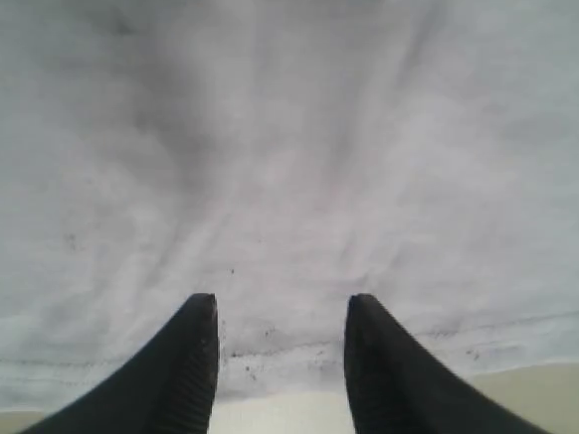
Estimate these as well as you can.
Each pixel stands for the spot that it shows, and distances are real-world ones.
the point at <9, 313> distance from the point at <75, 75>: 74 millimeters
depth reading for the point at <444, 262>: 157 millimeters
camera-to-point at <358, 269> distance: 153 millimeters
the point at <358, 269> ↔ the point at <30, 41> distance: 108 millimeters
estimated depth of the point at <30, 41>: 111 millimeters
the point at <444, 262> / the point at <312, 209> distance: 48 millimeters
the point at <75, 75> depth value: 116 millimeters
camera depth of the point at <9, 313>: 143 millimeters
